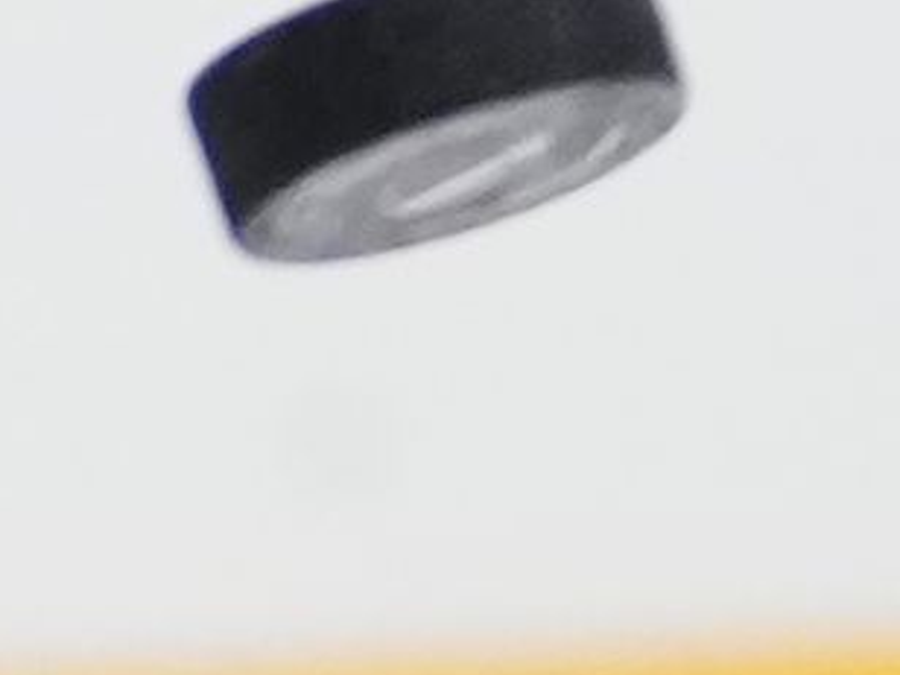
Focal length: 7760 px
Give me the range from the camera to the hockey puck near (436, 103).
1.30 metres
